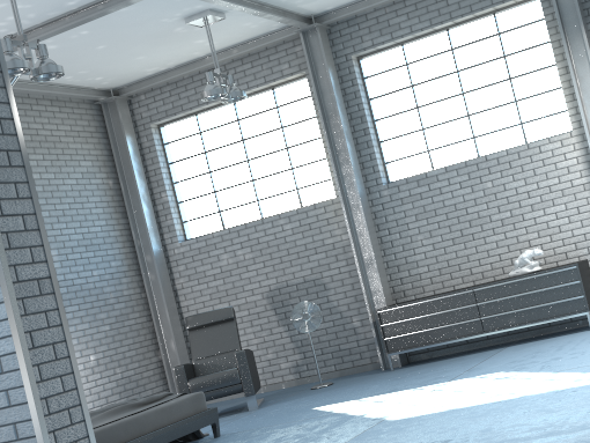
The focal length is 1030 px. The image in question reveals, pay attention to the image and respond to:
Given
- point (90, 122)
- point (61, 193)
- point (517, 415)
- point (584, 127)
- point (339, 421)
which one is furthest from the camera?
point (90, 122)

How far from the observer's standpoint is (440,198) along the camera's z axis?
36.6ft

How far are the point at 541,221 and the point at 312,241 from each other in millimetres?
2707

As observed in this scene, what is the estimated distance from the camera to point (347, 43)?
11571 mm

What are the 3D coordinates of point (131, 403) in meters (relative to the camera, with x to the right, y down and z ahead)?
(-1.35, 1.51, 8.62)

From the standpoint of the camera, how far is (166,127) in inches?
511

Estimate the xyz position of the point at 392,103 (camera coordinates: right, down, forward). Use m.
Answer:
(1.11, -1.33, 11.57)

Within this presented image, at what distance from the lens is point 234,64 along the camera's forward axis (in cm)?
1225

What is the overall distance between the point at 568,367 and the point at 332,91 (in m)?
4.75

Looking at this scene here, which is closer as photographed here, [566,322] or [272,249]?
[566,322]

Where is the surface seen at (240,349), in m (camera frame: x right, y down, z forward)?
(-0.59, 1.38, 11.10)

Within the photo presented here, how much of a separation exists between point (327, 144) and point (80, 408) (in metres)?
7.16

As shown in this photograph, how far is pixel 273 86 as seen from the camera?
12199 mm

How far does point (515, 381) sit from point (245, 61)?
5.89 meters

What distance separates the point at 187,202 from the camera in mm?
12876

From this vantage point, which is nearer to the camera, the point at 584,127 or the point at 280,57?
the point at 584,127

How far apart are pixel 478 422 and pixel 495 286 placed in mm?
4230

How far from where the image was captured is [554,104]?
10717mm

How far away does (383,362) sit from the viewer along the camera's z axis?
11.2m

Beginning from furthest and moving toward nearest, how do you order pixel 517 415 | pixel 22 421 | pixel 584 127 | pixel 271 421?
pixel 584 127 > pixel 271 421 > pixel 517 415 > pixel 22 421

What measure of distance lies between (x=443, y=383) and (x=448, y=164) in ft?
10.9

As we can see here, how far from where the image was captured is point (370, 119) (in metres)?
11.6

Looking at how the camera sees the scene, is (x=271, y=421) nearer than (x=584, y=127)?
Yes
